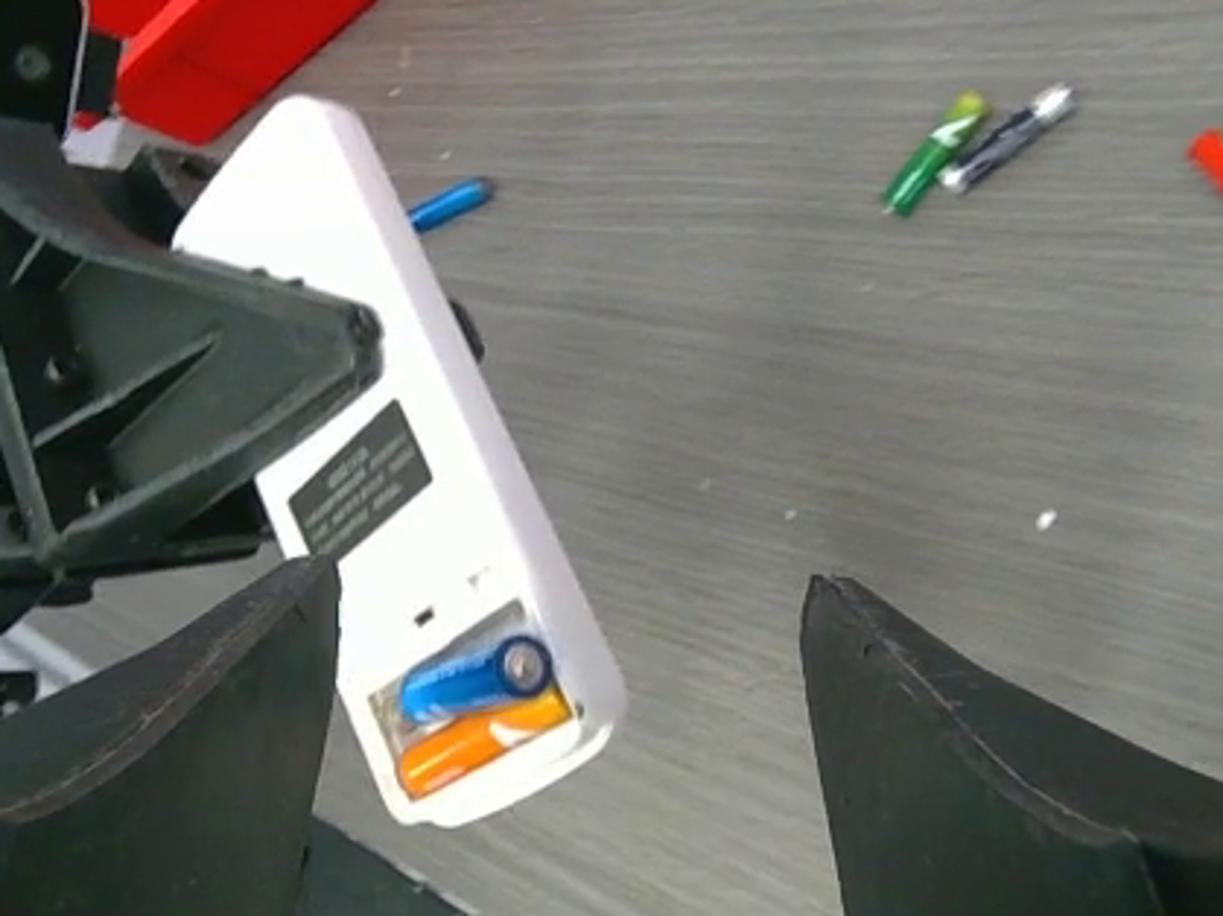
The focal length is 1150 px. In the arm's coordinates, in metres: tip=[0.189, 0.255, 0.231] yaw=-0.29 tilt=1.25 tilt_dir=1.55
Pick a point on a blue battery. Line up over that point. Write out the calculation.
Blue battery: at (497, 678)
Going straight down, the gripper lands at: (1063, 699)
Gap right in the image ≈ -0.033 m
Gap up in the image ≈ -0.007 m
Image right, in the arm's axes = (cos(yaw), sin(yaw)) = (cos(-0.29), sin(-0.29)) = (0.958, -0.286)
Image up, in the arm's axes = (-sin(yaw), cos(yaw)) = (0.286, 0.958)
Move = gap right × image right + gap up × image up = -0.033 × (0.958, -0.286) + (-0.007) × (0.286, 0.958) = (-0.034, 0.003) m
Target = tip + move = (0.189, 0.255) + (-0.034, 0.003) = (0.155, 0.258) m
Length of the move = √((-0.034)² + 0.003²) = 0.034 m
Lined up before moving (within 0.02 m)? 0.034 ≥ 0.02, so no
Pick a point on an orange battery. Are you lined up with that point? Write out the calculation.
Orange battery: at (1221, 161)
Going straight down, the gripper lands at: (1063, 699)
Gap right in the image ≈ 0.061 m
Gap up in the image ≈ 0.139 m
Image right, in the arm's axes = (cos(yaw), sin(yaw)) = (cos(-0.29), sin(-0.29)) = (0.958, -0.286)
Image up, in the arm's axes = (-sin(yaw), cos(yaw)) = (0.286, 0.958)
Move = gap right × image right + gap up × image up = 0.061 × (0.958, -0.286) + 0.139 × (0.286, 0.958) = (0.098, 0.116) m
Target = tip + move = (0.189, 0.255) + (0.098, 0.116) = (0.287, 0.371) m
Length of the move = √(0.098² + 0.116²) = 0.152 m
Lined up (within 0.02 m)? 0.152 ≥ 0.02, so no
